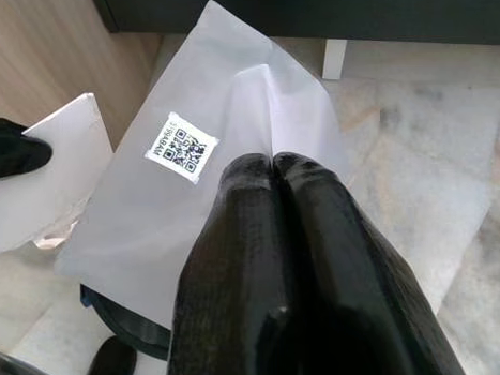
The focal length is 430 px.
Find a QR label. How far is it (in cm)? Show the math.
Pixel: (181, 147)
Edge pixels: (159, 135), (207, 160)
Size in the image = sqrt((207 - 159)**2 + (160 - 135)**2) = 54 px
Real size ~ 1.5 cm
Distance = focal length * real size / size in the image = 430 * 1.5 / 54 = 11.9 cm
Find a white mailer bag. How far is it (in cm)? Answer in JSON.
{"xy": [155, 226], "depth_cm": 11.6}
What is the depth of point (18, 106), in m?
0.691
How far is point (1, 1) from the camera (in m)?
0.506
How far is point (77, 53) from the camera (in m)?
0.668
